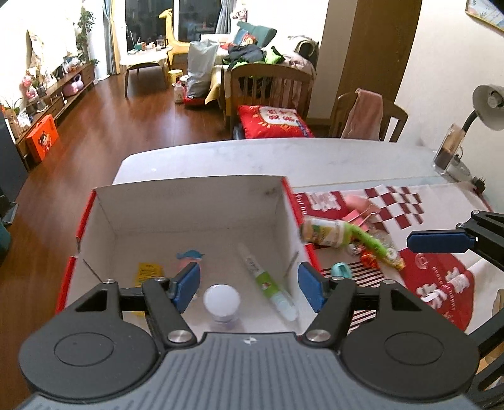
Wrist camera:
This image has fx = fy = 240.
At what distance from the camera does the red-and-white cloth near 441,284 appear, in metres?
0.329 metres.
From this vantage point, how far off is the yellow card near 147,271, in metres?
0.294 metres.
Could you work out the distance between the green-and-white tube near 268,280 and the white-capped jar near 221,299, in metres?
0.094 metres.
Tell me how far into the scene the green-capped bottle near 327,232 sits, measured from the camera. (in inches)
14.1 inches.
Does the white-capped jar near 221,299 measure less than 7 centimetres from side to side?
Yes.
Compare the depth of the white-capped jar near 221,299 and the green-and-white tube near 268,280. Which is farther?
The green-and-white tube.
